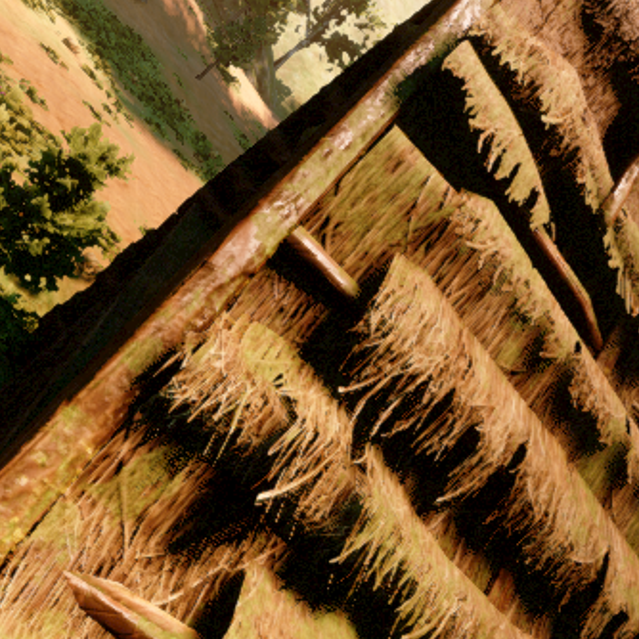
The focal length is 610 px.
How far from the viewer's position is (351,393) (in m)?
2.50

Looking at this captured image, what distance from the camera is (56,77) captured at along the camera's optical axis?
15.9m

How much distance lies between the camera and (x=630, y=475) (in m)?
3.43

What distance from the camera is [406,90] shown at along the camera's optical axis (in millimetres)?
3083

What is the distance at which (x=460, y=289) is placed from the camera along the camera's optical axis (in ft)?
9.66

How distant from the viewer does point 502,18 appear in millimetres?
3530

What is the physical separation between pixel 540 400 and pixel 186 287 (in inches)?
78.4

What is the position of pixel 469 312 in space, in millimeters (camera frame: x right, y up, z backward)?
(740, 15, -2973)

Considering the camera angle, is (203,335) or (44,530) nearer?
(44,530)

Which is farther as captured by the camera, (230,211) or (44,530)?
(230,211)

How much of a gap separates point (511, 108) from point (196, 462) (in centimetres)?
264

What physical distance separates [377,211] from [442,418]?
983 millimetres

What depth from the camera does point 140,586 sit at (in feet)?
6.40

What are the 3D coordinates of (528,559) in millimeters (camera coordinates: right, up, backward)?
(1081, -1243, -2935)

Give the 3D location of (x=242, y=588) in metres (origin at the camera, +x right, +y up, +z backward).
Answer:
(-0.27, -0.95, -2.05)

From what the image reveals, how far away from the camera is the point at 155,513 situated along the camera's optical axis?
206 cm

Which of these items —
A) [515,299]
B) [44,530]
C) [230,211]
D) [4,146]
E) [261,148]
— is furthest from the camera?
[4,146]

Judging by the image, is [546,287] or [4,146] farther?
[4,146]

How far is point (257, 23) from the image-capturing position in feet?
89.3

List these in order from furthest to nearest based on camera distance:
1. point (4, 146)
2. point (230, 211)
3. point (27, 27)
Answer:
point (27, 27), point (4, 146), point (230, 211)

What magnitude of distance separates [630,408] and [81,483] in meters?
3.42

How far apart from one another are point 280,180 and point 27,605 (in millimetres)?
1768

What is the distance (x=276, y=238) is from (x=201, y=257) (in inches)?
12.5
